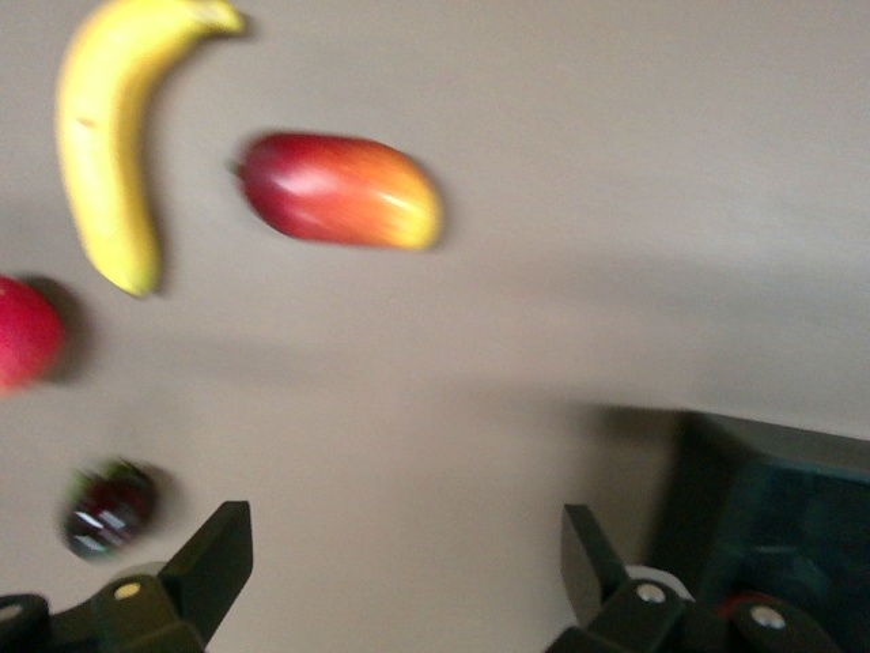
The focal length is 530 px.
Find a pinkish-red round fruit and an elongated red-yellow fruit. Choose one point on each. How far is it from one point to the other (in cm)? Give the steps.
Pinkish-red round fruit: pixel (21, 333), depth ≈ 32.6 cm
Elongated red-yellow fruit: pixel (341, 191), depth ≈ 29.3 cm
Gap in the image plane ≈ 22.2 cm
Depth gap = 32.6 − 29.3 = 3.3 cm
Straight-line distance = √(gap in the image plane² + depth gap²) = √(22.2² + 3.3²) = 22.4 cm
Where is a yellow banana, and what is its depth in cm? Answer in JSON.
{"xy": [102, 148], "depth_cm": 31.5}
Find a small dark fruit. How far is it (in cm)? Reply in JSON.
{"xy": [105, 509], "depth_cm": 35.0}
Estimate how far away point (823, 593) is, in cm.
38.0
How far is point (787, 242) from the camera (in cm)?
33.4
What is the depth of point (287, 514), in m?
0.391
